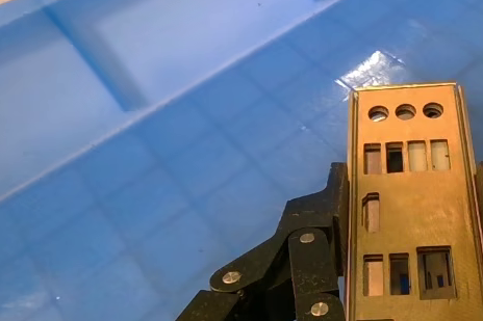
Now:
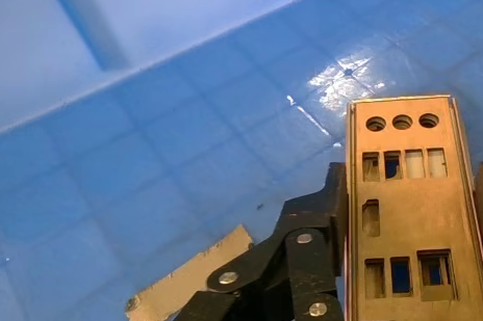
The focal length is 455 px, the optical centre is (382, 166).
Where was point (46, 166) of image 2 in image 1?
[81, 207]
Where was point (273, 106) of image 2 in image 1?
[284, 132]
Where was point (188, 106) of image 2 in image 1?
[206, 138]
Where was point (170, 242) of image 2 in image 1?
[200, 271]
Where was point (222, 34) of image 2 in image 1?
[231, 64]
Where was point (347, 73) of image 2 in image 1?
hidden
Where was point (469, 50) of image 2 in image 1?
[469, 59]
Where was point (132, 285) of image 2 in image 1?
[170, 313]
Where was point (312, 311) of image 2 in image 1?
on the gripper
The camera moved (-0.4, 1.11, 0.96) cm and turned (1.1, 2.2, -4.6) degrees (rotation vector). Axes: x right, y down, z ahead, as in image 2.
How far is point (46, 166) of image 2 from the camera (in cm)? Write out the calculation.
Match in image 1: (81, 207)
Lens distortion: small
With the camera's turn undone = (81, 207) rotated by (-1.1, -2.2, 4.6) degrees = (52, 191)
Shift in y = 191 - 166 = 25 px
Pixels from centre = 191 - 166 = 25 px
Depth = (focal length * move down - pixels from centre * move ahead) / shift = (455 * 1.11 - 25 * 0.96) / 25 = (505.05 - 24) / 25 = 481.05 / 25 = 19.2 cm
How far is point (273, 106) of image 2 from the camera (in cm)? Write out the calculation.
Match in image 1: (284, 132)
Lens distortion: small
With the camera's turn undone = (284, 132) rotated by (-1.1, -2.2, 4.6) degrees = (268, 132)
Shift in y = 132 - 106 = 26 px
Pixels from centre = 132 - 166 = -34 px
Depth = (focal length * move down - pixels from centre * move ahead) / shift = (455 * 1.11 - (-34) * 0.96) / 26 = (505.05 - (-32.64)) / 26 = 537.69 / 26 = 20.7 cm
